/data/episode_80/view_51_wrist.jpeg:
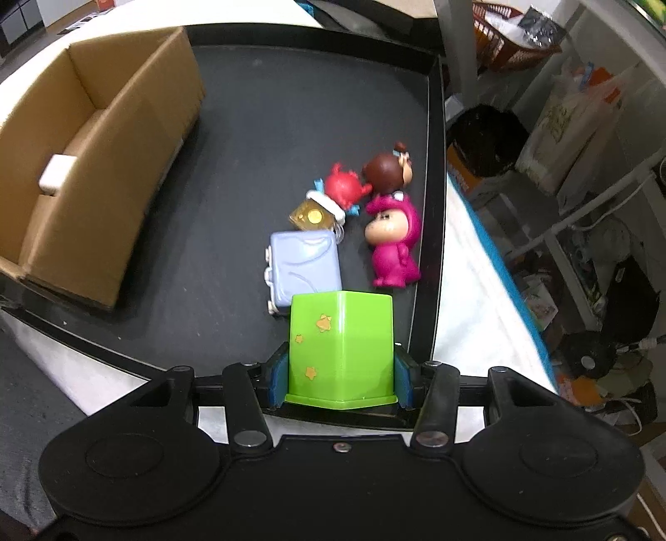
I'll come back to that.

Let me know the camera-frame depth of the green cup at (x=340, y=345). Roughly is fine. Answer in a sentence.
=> Relative to the camera, the green cup at (x=340, y=345) sits at a depth of 114 mm.
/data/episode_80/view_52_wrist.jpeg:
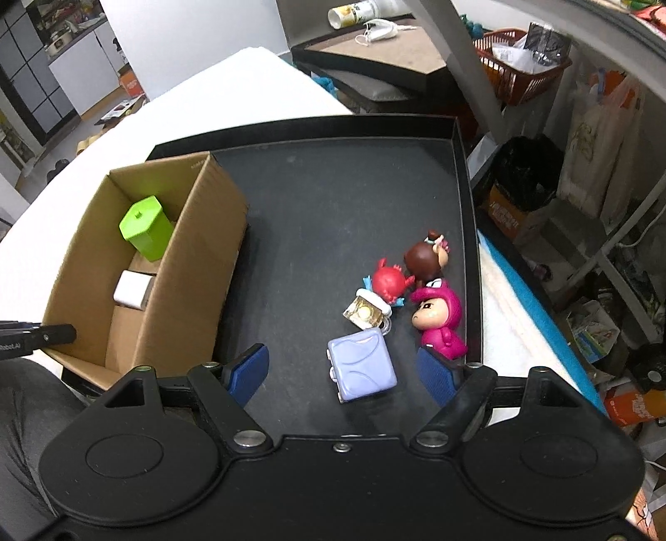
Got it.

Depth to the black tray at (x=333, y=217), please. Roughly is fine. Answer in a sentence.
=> In camera coordinates, the black tray at (x=333, y=217) has a depth of 311 mm.
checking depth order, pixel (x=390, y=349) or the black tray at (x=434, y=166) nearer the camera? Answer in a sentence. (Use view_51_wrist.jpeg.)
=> Of pixel (x=390, y=349) and the black tray at (x=434, y=166), nearest the camera position is pixel (x=390, y=349).
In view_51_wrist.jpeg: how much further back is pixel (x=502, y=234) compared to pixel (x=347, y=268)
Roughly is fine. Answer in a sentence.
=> How much farther pixel (x=502, y=234) is than pixel (x=347, y=268) from the camera: 625 mm.
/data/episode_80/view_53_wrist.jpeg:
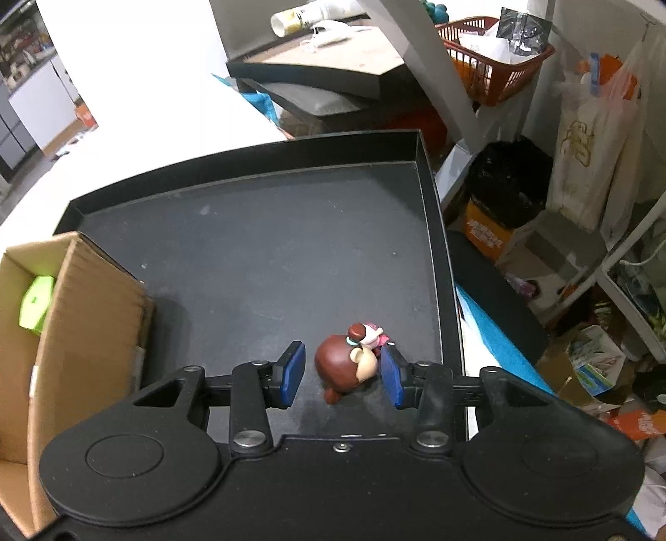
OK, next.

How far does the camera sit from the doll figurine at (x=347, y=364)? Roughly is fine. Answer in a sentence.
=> The distance from the camera to the doll figurine at (x=347, y=364) is 141 mm.
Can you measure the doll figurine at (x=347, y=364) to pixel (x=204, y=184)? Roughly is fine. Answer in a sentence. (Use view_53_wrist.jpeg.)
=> From the doll figurine at (x=347, y=364) to pixel (x=204, y=184) it is 235 mm.
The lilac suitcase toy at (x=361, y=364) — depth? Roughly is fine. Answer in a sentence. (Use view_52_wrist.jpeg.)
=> The range from the camera to the lilac suitcase toy at (x=361, y=364) is 209 mm.
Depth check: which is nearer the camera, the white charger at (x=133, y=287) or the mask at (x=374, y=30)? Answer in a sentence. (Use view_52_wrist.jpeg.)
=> The nearer to the camera, of the white charger at (x=133, y=287) and the mask at (x=374, y=30), is the white charger.
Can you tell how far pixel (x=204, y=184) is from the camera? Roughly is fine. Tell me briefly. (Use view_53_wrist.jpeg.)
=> The photo places pixel (x=204, y=184) at a depth of 276 mm.
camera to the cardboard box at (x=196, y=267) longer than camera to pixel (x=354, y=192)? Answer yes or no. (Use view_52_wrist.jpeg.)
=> No
